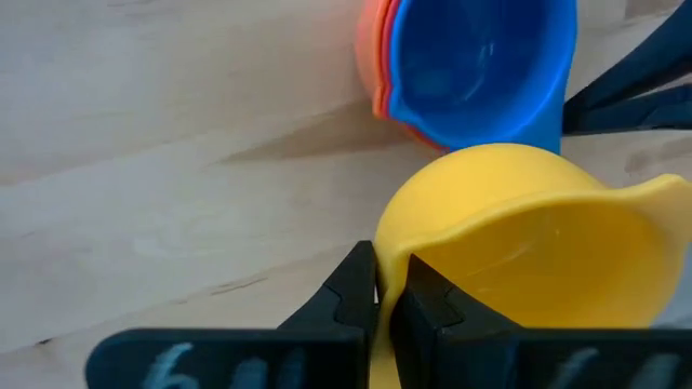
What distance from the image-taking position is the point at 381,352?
83mm

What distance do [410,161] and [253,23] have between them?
0.111m

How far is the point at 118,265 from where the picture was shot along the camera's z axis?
7.55 inches

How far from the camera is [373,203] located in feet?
0.696

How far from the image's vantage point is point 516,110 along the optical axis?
0.496ft

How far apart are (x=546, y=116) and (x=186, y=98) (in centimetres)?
16.3

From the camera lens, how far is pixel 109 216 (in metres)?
0.181

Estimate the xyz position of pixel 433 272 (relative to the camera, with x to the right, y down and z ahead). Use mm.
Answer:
(20, 18, 82)

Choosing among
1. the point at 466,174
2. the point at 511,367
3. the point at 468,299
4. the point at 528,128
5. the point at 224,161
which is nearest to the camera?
the point at 511,367

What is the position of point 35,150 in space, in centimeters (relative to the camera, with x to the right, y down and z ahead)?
(-14.7, -2.2, 16.3)

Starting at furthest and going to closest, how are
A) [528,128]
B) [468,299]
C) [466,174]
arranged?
[528,128], [466,174], [468,299]

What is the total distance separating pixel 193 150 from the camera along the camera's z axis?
178mm

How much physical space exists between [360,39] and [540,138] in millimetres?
93

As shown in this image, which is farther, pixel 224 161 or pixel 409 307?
pixel 224 161

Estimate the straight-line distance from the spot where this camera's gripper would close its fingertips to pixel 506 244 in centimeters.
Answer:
4.4

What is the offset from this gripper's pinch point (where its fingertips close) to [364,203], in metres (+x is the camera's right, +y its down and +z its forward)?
(0.000, -0.015, 0.101)

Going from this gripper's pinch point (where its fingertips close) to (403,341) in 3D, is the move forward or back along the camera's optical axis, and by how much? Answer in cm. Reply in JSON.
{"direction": "back", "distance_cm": 3.1}

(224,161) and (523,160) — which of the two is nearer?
(523,160)

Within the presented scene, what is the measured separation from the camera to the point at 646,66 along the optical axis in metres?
0.133

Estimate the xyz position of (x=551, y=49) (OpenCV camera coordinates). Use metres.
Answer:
(0.083, -0.061, 0.142)

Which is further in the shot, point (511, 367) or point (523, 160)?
point (523, 160)

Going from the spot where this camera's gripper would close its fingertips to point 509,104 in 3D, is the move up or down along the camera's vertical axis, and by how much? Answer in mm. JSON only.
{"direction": "up", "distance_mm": 61}

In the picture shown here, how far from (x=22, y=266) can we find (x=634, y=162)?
384 mm

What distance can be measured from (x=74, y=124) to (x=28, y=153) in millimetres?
25

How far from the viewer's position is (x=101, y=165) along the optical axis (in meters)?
0.171

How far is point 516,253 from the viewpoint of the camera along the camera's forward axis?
12.0cm

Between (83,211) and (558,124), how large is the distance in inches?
9.08
